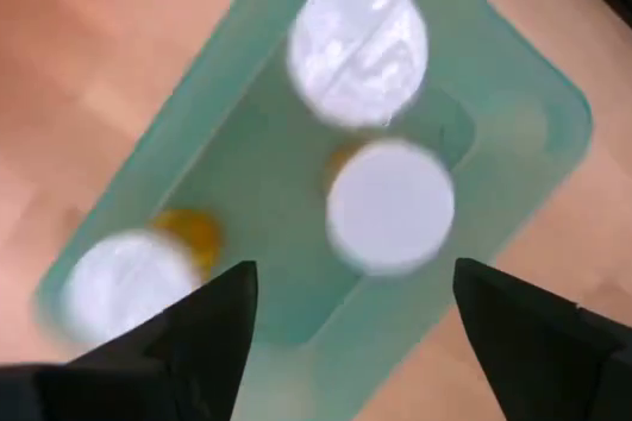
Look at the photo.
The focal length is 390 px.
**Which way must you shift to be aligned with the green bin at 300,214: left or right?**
left

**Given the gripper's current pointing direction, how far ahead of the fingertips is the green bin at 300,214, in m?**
0.097

